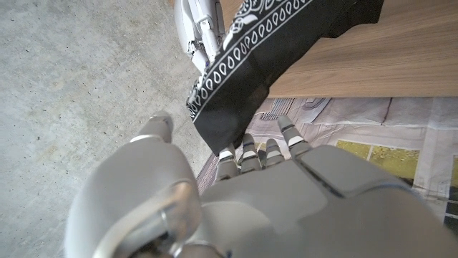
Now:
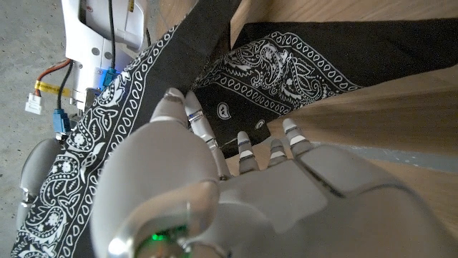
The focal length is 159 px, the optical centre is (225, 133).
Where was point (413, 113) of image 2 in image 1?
out of view
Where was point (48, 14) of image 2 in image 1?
out of view
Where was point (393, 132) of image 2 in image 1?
out of view
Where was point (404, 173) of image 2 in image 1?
out of view
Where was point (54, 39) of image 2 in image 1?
out of view
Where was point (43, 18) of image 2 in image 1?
out of view
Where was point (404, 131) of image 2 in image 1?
out of view
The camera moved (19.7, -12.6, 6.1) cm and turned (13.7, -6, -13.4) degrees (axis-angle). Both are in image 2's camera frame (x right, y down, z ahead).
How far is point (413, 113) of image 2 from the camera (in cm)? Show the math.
Match in image 1: out of view, so can't triangulate
Estimated depth ≈ 16.4 cm
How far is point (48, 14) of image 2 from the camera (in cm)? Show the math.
Match in image 1: out of view, so can't triangulate
Estimated depth ≈ 60.4 cm
